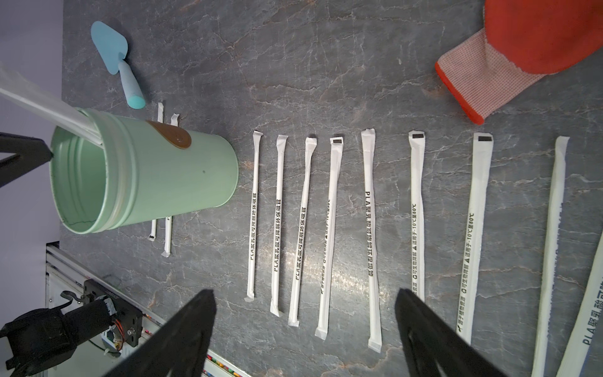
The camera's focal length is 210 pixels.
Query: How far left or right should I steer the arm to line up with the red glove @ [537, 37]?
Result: 19.1 cm right to line up with the red glove @ [537, 37].
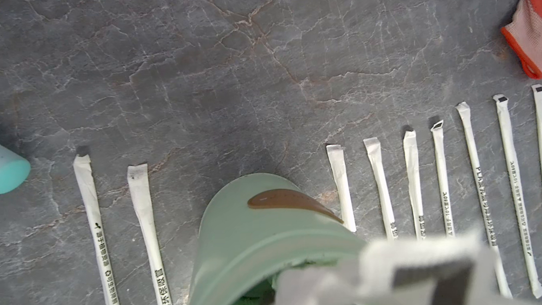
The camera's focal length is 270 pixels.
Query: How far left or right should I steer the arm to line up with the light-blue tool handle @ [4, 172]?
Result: 17.7 cm left to line up with the light-blue tool handle @ [4, 172].
